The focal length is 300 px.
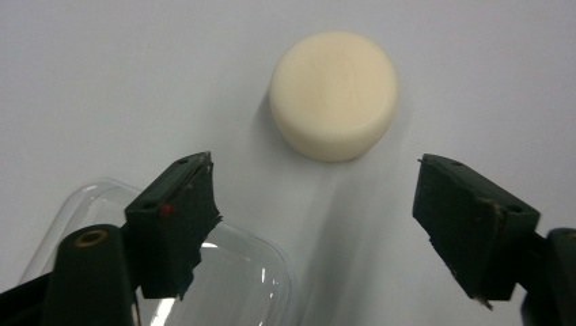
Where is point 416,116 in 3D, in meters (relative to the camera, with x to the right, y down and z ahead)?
(0.075, -0.028, 0.173)

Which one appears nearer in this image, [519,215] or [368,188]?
[519,215]

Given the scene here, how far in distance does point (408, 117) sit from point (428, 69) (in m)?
0.035

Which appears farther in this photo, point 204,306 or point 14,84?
point 14,84

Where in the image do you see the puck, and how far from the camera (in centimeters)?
(333, 95), 14.3 centimeters

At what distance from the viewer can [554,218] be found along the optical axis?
14.9cm

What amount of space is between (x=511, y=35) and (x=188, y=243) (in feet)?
0.713

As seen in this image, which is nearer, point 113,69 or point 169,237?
point 169,237

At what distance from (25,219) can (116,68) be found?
0.114 meters

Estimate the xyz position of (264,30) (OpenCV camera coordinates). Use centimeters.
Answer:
(-1.7, -9.1, 20.2)

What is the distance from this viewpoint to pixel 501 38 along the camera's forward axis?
18.0cm

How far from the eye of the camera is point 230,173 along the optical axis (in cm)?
17.7

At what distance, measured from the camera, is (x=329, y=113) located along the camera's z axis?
0.140 m

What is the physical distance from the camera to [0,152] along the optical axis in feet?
0.660

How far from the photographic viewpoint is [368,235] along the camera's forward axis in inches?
6.20

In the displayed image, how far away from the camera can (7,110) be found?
0.211 meters

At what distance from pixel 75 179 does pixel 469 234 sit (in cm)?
21.6

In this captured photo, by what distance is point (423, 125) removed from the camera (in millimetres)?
171
